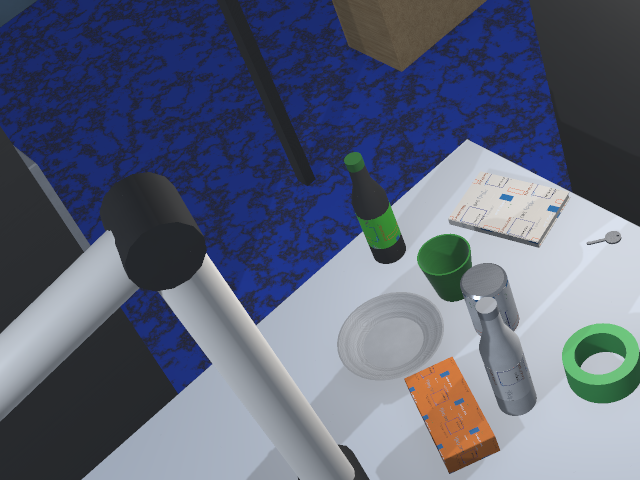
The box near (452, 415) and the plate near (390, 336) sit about 0.23 meters from each other.
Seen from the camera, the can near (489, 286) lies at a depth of 1.87 meters.
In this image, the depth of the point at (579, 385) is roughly 1.79 meters.
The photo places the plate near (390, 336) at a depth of 2.00 meters.
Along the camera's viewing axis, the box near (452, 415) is 1.82 meters out.
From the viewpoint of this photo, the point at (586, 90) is 2.29 meters away.
